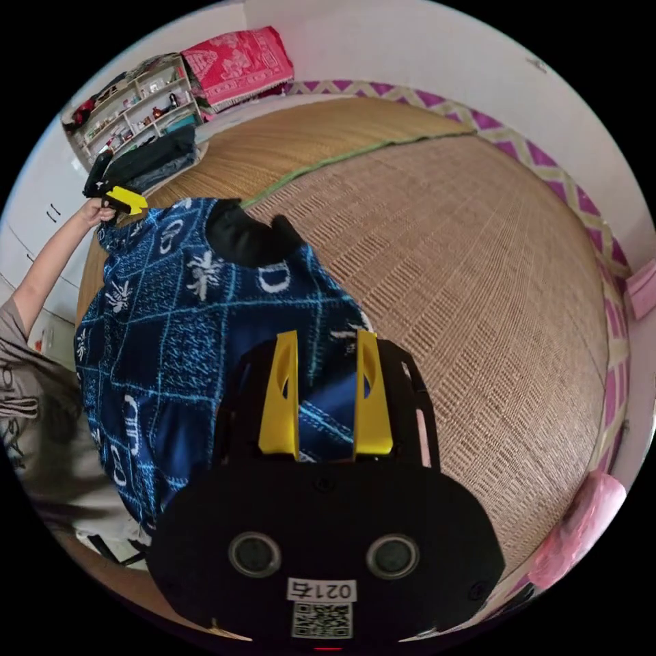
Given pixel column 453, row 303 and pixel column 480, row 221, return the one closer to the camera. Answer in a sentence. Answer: Pixel column 453, row 303 is closer.
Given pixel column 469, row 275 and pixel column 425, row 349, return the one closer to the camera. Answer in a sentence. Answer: Pixel column 425, row 349 is closer.
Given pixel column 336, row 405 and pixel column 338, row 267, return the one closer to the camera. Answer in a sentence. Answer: Pixel column 336, row 405 is closer.
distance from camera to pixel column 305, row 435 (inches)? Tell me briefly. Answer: 7.2 inches, roughly.
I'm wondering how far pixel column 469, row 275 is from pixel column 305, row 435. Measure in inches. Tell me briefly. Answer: ~12.5 inches
